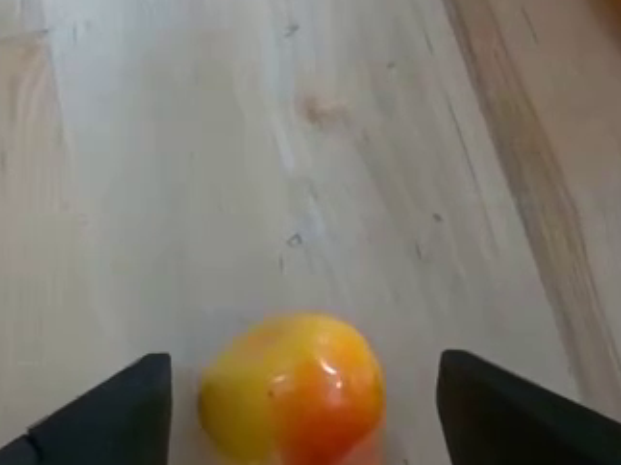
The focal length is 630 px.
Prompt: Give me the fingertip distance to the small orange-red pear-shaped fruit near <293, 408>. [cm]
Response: My estimate: 1.8 centimetres.

